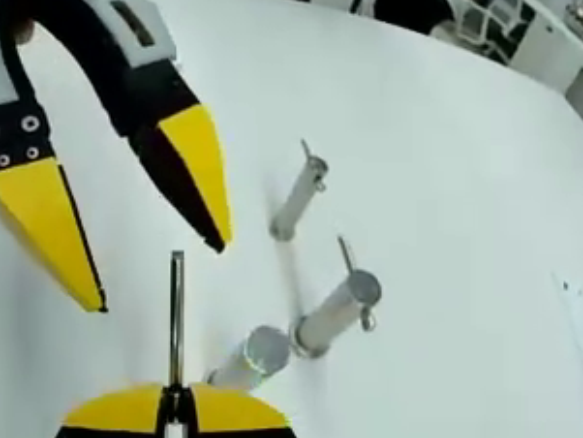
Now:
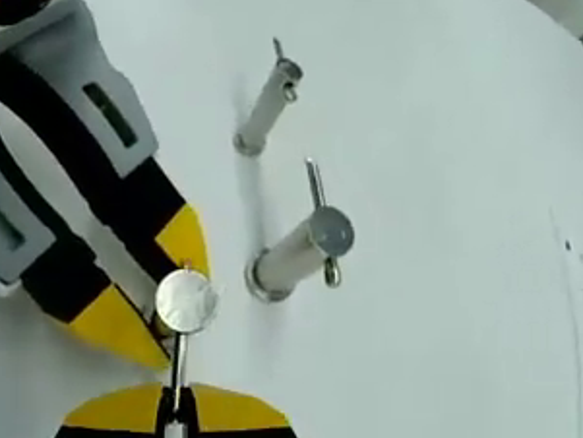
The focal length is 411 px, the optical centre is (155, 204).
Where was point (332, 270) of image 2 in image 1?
[367, 318]
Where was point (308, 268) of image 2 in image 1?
[344, 324]
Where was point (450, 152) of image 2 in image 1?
[450, 221]
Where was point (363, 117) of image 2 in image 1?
[373, 200]
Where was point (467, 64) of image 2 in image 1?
[459, 141]
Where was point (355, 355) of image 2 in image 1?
[386, 399]
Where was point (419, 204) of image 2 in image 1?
[427, 269]
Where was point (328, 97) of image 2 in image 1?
[343, 186]
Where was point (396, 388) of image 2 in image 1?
[424, 424]
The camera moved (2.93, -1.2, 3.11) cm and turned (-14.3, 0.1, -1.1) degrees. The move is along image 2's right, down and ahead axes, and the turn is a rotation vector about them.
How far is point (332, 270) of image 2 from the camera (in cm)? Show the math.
Match in image 1: (367, 318)
Lens distortion: too large to triangulate
Depth ≈ 13.2 cm
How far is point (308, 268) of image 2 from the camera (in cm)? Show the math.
Match in image 1: (344, 324)
Lens distortion: too large to triangulate
Depth ≈ 14.4 cm
